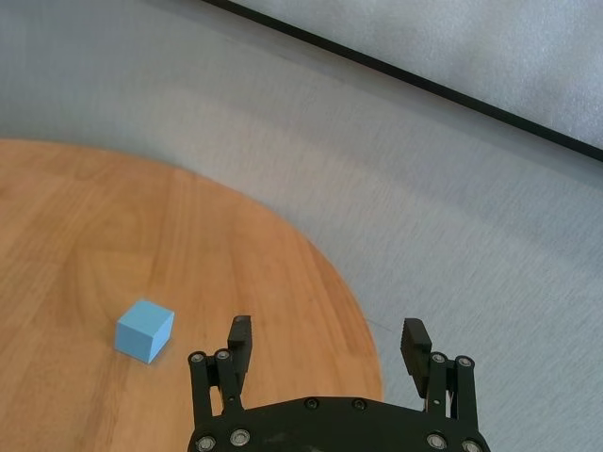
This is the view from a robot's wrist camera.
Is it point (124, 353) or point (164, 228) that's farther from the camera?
Point (164, 228).
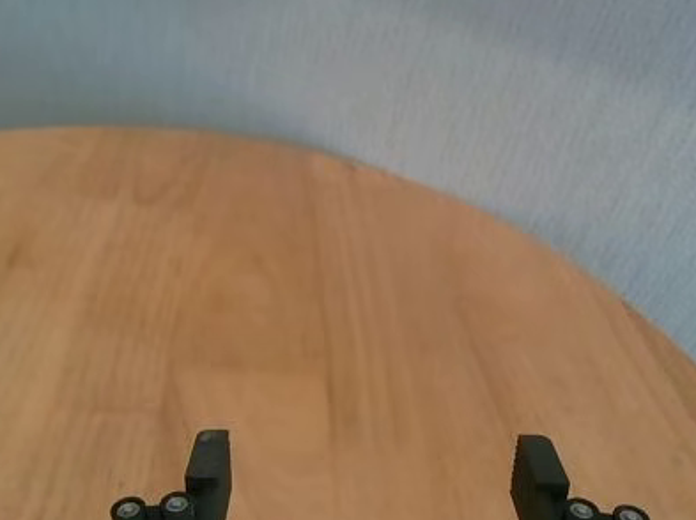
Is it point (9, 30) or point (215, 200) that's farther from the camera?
Point (9, 30).
